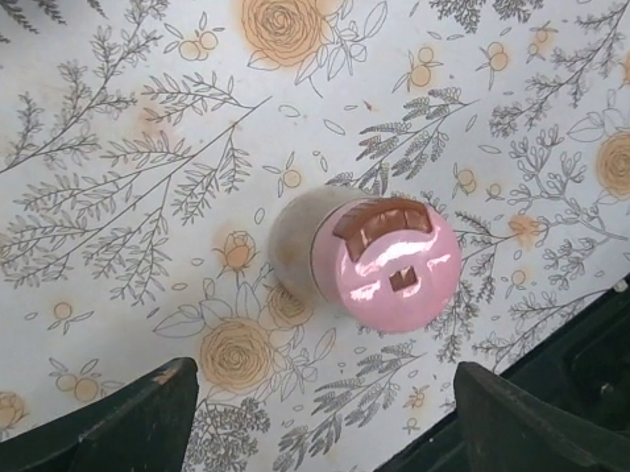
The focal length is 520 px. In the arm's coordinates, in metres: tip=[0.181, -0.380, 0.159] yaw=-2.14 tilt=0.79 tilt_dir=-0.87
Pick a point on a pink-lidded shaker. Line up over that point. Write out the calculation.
Pink-lidded shaker: pixel (380, 259)
Where the gripper would land: (256, 313)
Offset right in the picture ≈ 0.026 m
Offset up in the picture ≈ 0.032 m
Picture right, in the arm's axes = (cos(yaw), sin(yaw)) = (cos(-2.14), sin(-2.14)) = (-0.539, -0.842)
Picture up, in the arm's axes = (-sin(yaw), cos(yaw)) = (0.842, -0.539)
Move = offset right × picture right + offset up × picture up = 0.026 × (-0.539, -0.842) + 0.032 × (0.842, -0.539) = (0.013, -0.039) m
Target = tip + move = (0.181, -0.380) + (0.013, -0.039) = (0.194, -0.419) m
Distance to move = √(0.013² + (-0.039)²) = 0.041 m
Lined up before the move (within 0.02 m)? 0.041 ≥ 0.02, so no
